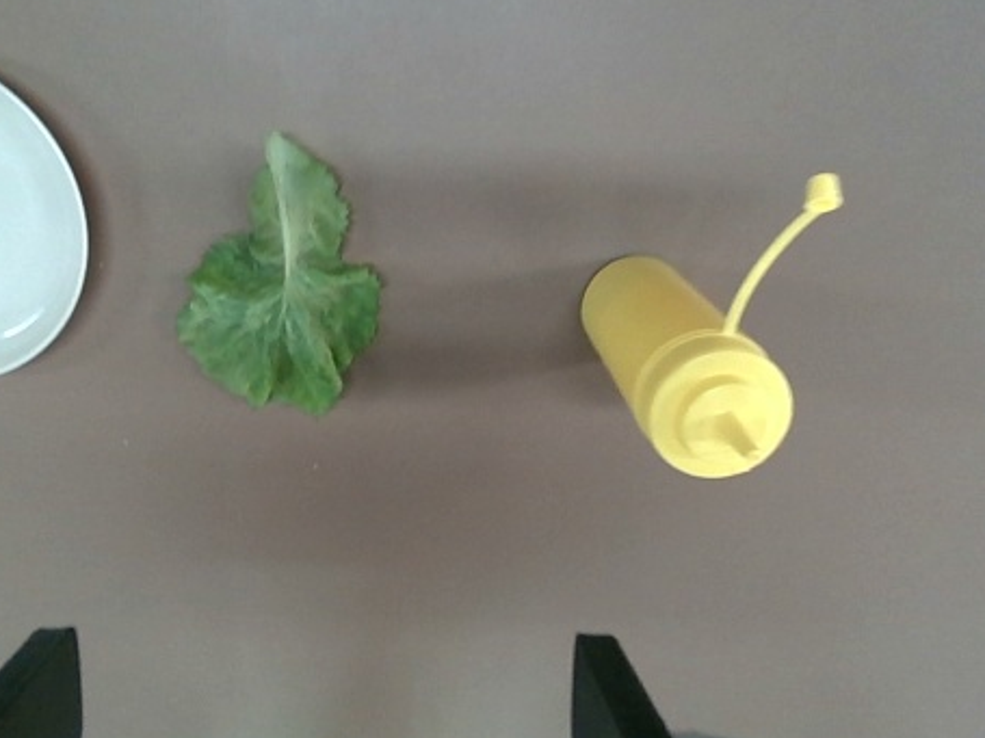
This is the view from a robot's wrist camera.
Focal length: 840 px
**Please say if the yellow squeeze bottle @ (700,384) is on the left or right of the tool.**
right

**Tell me the gap between the fingertips and the leaf @ (278,319). Measure in millimetres.**
361

**What is the projected distance from the fingertips to the yellow squeeze bottle @ (700,384) along the approach direction in millimetres?**
126

